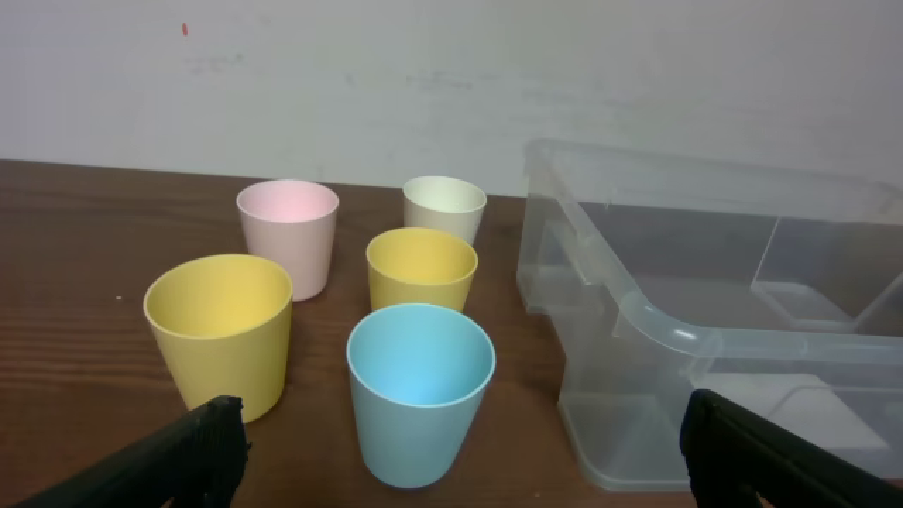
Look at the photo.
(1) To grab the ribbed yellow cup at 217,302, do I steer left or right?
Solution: left
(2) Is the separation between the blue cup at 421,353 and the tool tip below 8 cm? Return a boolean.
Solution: false
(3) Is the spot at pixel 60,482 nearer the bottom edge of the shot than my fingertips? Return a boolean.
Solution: true
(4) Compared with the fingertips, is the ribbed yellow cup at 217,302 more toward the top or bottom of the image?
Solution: top
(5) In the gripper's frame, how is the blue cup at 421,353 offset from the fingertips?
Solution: left: 2.0 cm, down: 10.3 cm, forward: 15.2 cm
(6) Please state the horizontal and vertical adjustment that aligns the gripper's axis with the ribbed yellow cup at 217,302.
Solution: left: 15.0 cm, down: 8.3 cm
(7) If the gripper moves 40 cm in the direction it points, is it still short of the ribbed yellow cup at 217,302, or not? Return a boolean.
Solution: false
